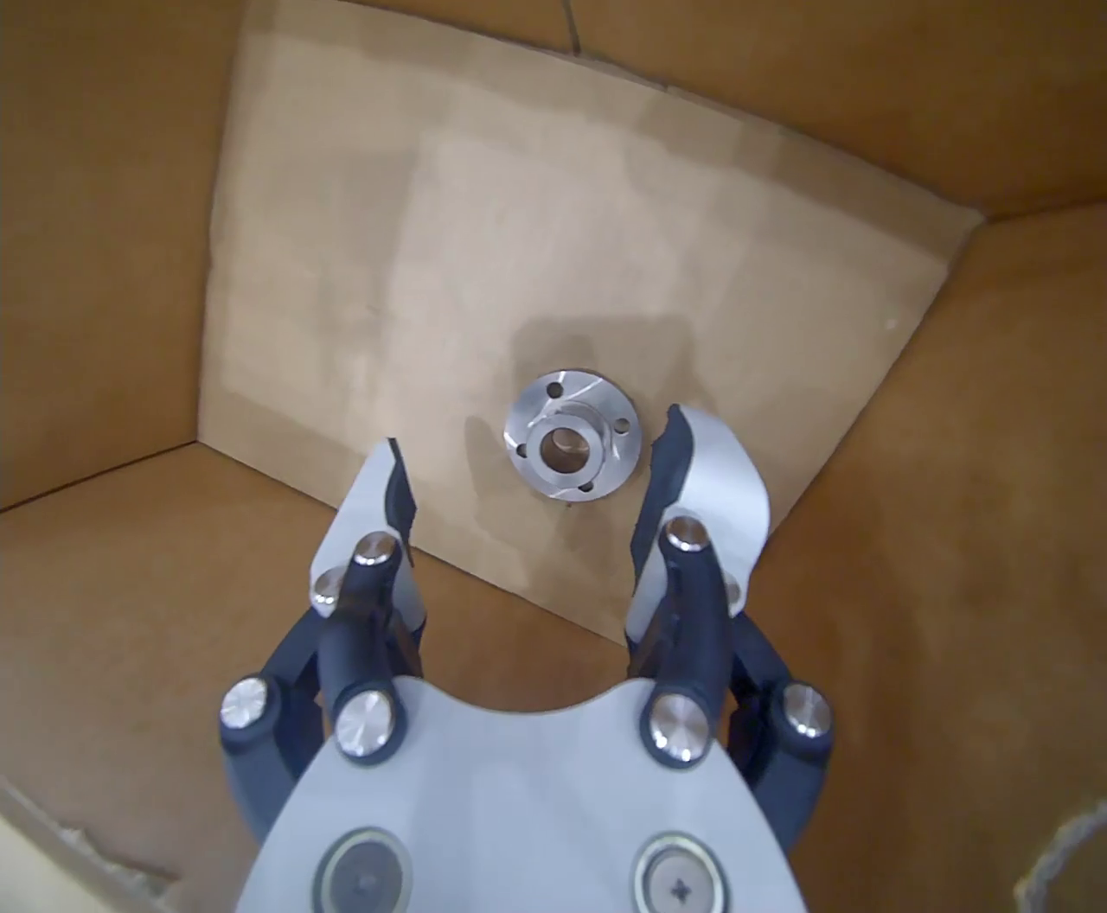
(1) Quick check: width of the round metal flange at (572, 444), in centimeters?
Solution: 5.5 cm
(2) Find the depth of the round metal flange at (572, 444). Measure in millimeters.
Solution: 171 mm
